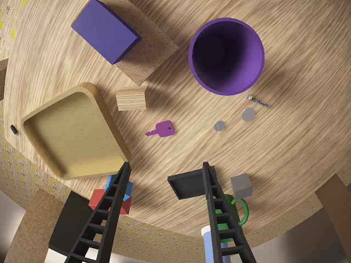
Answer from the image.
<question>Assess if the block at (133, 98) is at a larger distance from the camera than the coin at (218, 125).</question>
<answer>No</answer>
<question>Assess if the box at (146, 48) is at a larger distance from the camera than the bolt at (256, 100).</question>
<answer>No</answer>
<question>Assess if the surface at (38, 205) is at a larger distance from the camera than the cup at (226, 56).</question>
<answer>Yes</answer>
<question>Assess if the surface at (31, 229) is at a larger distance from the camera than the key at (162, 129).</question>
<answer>Yes</answer>
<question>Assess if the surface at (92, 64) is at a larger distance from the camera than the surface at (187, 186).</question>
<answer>No</answer>
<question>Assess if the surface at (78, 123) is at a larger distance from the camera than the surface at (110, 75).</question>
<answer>Yes</answer>
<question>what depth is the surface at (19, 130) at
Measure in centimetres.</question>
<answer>25.3cm</answer>
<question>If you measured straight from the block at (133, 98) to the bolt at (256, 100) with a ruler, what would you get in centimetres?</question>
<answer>18.0cm</answer>
